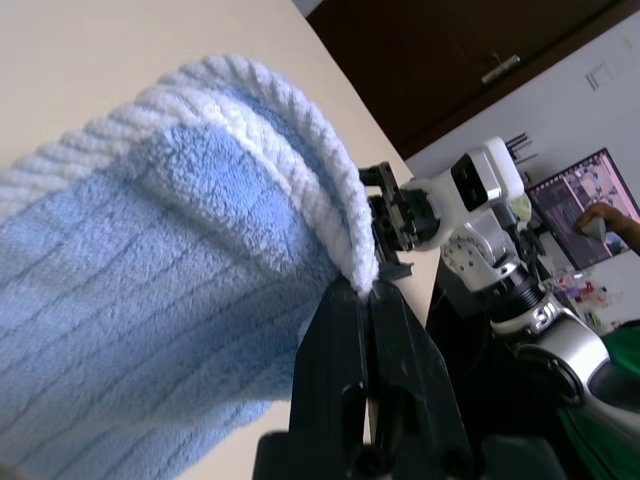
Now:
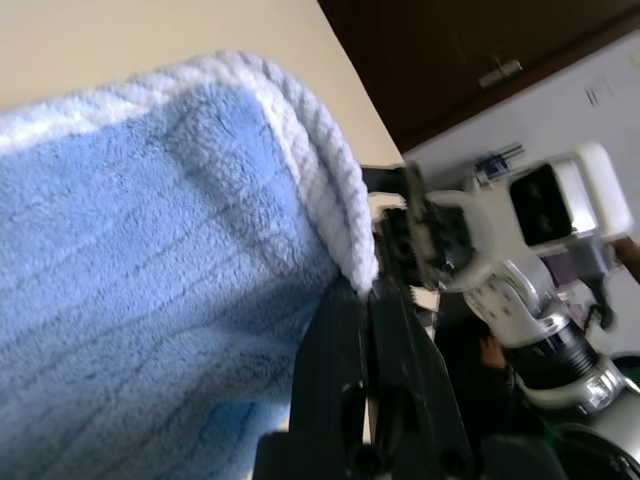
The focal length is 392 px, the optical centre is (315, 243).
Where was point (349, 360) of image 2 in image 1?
on the gripper
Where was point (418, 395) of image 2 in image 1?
on the gripper
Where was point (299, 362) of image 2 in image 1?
on the gripper
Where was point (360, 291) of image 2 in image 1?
on the gripper
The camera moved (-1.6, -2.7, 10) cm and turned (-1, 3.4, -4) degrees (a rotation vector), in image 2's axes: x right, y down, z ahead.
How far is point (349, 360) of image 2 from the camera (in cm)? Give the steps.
Same point in image 1: it moves with the camera, so can't triangulate
Estimated depth ≈ 8.1 cm
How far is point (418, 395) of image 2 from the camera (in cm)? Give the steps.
Same point in image 1: it moves with the camera, so can't triangulate
Estimated depth ≈ 7.2 cm
